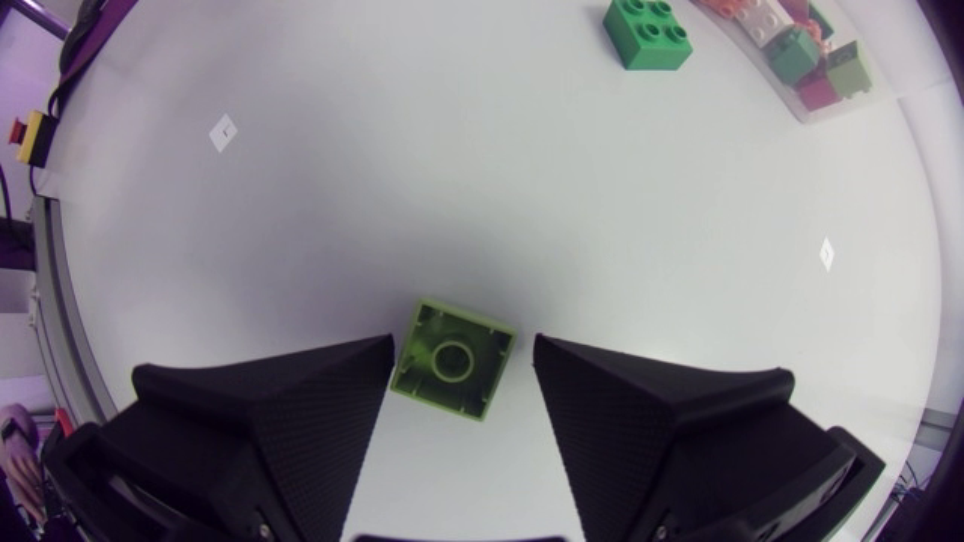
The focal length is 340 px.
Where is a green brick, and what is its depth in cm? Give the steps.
Location: (457, 348)
Edge pixels: (406, 342), (501, 375)
Apparent size = √((501 − 406)² + (375 − 342)²) = 101 px
Physical size ≈ 3.1 cm
Distance = focal length × physical size / apparent size = 340 × 3.1 / 101 = 10.4 cm
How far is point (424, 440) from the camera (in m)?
0.12
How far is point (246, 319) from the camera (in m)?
0.13
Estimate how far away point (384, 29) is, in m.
0.14
